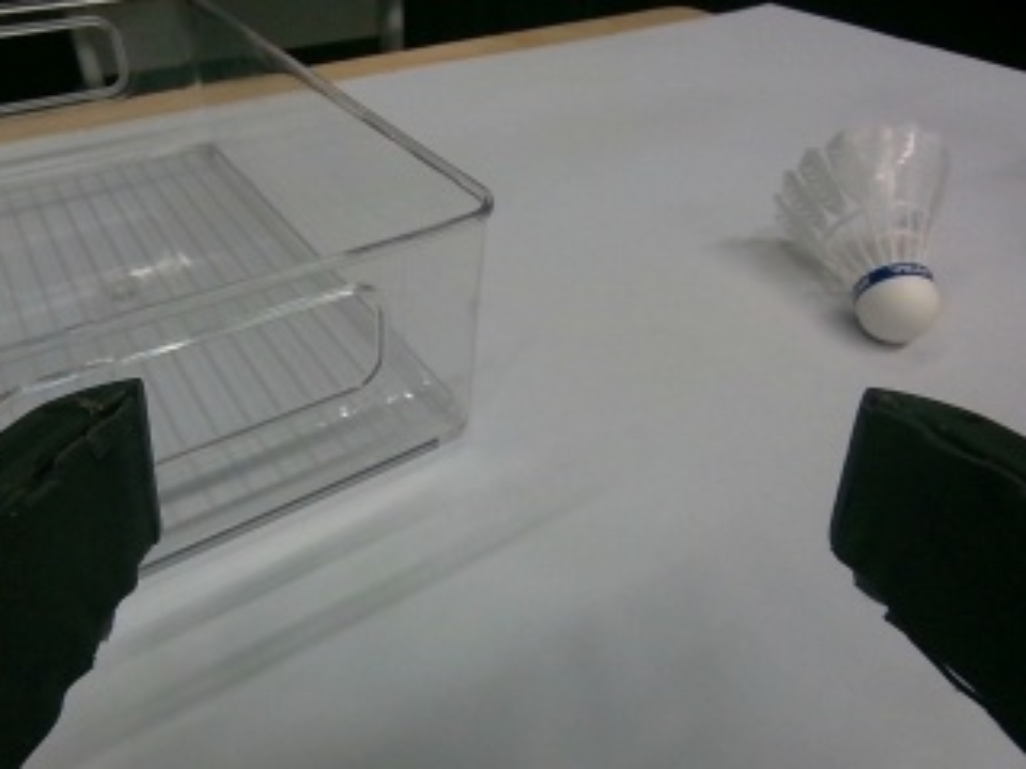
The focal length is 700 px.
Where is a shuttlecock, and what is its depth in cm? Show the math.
Location: (876, 229)
Endpoints: (853, 316), (866, 128)
Apparent size = √((866 - 853)² + (316 - 128)²) = 188 px
Actual size ≈ 7.4 cm
Depth = focal length × actual size / apparent size = 700 × 7.4 / 188 = 27.6 cm
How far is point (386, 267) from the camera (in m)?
0.158
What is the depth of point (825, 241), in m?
0.273
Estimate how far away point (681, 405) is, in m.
0.229
